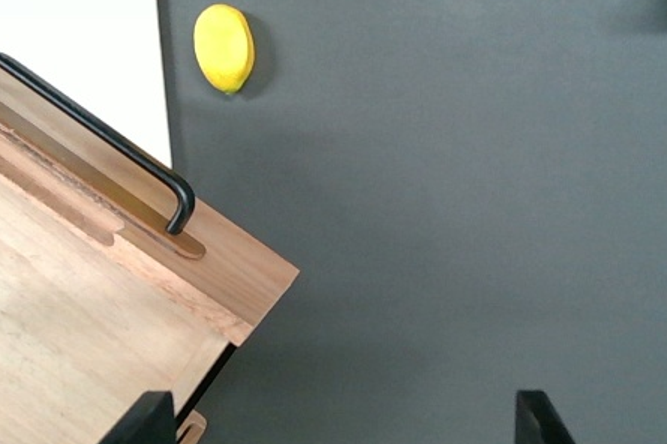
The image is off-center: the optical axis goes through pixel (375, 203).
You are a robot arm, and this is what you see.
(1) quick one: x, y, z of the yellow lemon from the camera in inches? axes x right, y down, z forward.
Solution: [-5.9, -6.4, 22.1]
